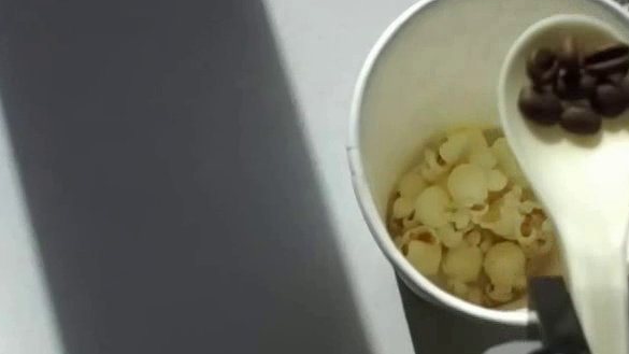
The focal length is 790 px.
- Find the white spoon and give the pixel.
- [594, 179]
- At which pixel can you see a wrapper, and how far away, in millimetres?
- not in the image
